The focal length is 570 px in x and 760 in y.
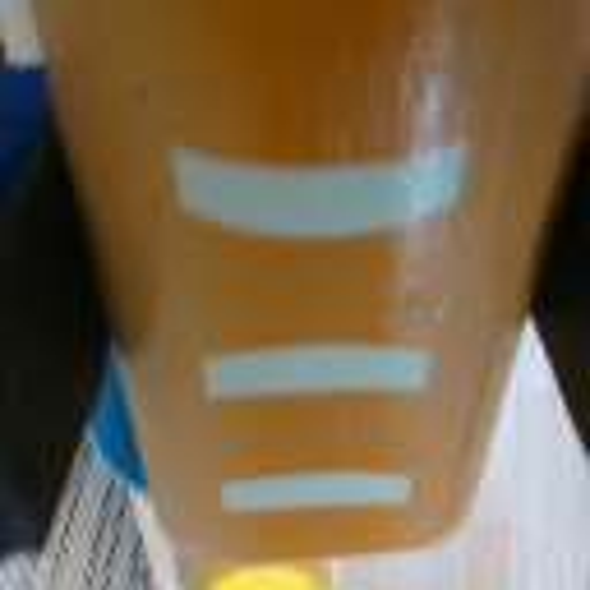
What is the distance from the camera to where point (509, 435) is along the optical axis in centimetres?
41.8

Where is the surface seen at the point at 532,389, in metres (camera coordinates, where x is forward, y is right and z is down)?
(0.401, 0.165, 0.050)

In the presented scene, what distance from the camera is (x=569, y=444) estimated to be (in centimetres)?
42.0

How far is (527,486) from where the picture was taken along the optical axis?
438 millimetres

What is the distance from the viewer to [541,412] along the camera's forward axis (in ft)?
1.341

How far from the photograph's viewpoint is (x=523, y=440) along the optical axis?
1.378 ft

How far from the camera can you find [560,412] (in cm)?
40.8

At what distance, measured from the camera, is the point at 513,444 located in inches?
16.62

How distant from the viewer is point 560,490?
43.9 centimetres

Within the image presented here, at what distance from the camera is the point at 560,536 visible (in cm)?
45.9
